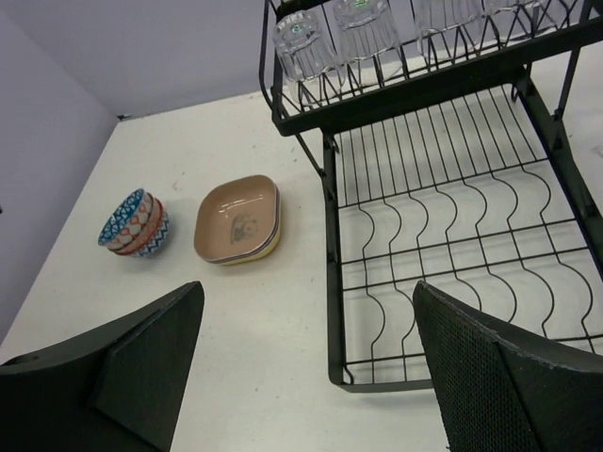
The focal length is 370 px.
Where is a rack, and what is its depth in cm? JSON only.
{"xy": [455, 188], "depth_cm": 49.3}
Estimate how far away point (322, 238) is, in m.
0.55
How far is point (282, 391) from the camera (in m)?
0.46
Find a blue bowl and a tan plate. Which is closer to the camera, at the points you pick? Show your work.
Blue bowl: pixel (126, 206), depth ≈ 66.8 cm
Tan plate: pixel (237, 230), depth ≈ 60.5 cm
Compare the depths: 60.5 < 66.8
Answer: tan plate
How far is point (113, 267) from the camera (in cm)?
69.7
